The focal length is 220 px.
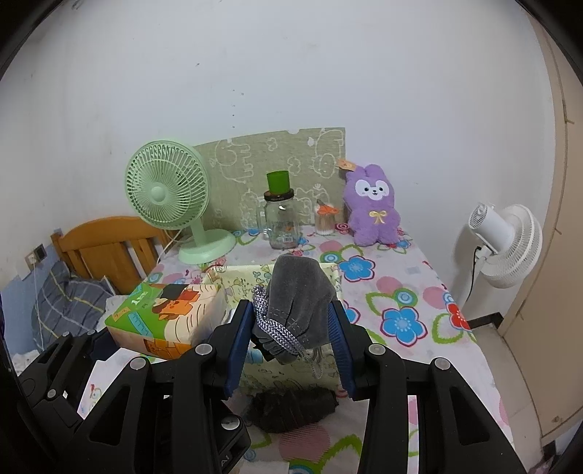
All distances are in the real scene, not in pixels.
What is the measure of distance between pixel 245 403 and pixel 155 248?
718 mm

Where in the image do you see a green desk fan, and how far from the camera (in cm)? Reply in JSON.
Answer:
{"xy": [171, 201], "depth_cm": 41.9}

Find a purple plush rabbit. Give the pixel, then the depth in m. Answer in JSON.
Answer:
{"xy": [372, 212], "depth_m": 0.508}

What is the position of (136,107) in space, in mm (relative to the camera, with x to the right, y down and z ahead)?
(-492, -459, 485)

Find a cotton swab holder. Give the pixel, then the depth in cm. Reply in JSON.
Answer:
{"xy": [324, 219], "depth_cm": 57.6}

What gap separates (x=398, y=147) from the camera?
0.540 meters

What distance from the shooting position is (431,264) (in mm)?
725

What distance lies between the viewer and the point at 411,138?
0.521 meters

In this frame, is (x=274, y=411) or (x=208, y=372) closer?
(x=208, y=372)

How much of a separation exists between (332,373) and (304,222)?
514mm

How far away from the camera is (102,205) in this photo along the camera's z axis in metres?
0.660

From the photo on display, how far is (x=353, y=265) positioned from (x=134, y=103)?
0.815 m

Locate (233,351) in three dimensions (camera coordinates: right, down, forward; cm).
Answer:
(-2.2, 3.9, 7.8)

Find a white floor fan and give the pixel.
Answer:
[507, 241]

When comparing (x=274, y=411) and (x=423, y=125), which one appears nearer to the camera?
(x=274, y=411)

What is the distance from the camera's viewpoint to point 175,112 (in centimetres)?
51.0

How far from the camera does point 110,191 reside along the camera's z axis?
632 millimetres

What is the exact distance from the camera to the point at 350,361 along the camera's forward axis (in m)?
0.073

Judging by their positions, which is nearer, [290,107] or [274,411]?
[274,411]

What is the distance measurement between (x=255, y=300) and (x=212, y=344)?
0.040 meters

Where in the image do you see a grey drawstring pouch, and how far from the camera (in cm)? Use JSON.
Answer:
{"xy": [299, 303], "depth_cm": 11.5}

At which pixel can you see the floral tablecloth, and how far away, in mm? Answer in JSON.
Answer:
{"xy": [401, 299], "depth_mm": 363}

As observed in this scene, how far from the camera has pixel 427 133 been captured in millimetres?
504
